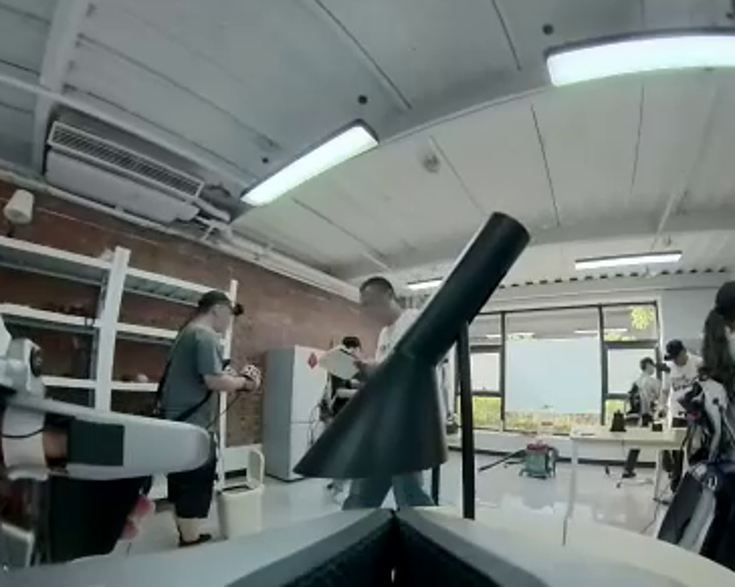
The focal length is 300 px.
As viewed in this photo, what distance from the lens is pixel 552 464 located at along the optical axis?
2.64m

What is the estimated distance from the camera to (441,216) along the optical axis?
289.6 cm

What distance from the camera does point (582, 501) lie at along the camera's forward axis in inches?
75.05

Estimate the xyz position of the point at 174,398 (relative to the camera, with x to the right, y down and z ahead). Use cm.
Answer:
(-98.1, 48.2, 134.8)

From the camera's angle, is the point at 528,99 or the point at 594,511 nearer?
the point at 528,99

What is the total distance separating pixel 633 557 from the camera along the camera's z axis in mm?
300

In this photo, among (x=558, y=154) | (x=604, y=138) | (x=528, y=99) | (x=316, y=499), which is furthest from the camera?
(x=316, y=499)

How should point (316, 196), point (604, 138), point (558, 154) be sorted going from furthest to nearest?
1. point (316, 196)
2. point (558, 154)
3. point (604, 138)

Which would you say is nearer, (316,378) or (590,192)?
(590,192)

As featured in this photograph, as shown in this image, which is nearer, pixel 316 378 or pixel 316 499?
pixel 316 499

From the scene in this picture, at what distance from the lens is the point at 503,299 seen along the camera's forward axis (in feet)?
14.70

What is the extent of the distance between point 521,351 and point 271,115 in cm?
423.2

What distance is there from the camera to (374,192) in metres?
2.63

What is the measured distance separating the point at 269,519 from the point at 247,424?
1.23 m

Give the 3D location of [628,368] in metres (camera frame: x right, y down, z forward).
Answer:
(3.555, 0.855, 3.218)

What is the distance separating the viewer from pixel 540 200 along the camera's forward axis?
94.54 inches

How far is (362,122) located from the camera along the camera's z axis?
154.1 cm

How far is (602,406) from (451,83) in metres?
4.18

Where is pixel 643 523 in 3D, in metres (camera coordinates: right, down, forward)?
(2.056, 1.602, 1.306)

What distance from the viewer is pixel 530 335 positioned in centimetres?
420.4

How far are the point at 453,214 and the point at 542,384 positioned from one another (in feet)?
9.42

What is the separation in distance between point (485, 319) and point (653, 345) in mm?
2514

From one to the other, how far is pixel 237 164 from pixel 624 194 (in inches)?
120.93
